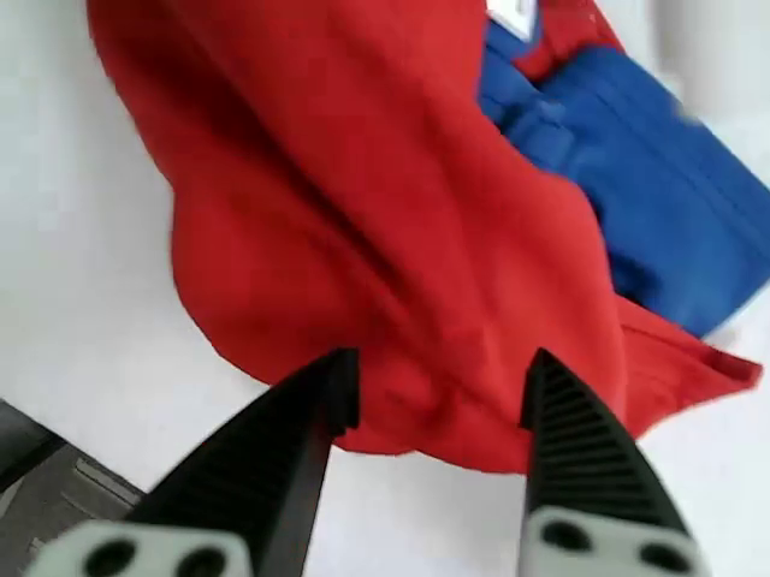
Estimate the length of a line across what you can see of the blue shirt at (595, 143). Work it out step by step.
Actual span ≈ 13.8 cm
Endpoints: (487, 35), (749, 297)
Span in the image = sqrt((749 - 487)^2 + (297 - 35)^2) = 371 px
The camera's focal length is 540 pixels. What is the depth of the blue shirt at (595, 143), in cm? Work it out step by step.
Distance = focal length * actual span / span in the image = 540 * 13.8 / 371 = 20.1 cm
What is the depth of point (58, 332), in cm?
24.3
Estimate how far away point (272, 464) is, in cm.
9.4
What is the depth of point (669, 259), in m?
0.195
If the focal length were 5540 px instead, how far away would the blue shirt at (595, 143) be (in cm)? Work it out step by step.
Distance = focal length * actual span / span in the image = 5540 * 13.8 / 371 = 206.1 cm
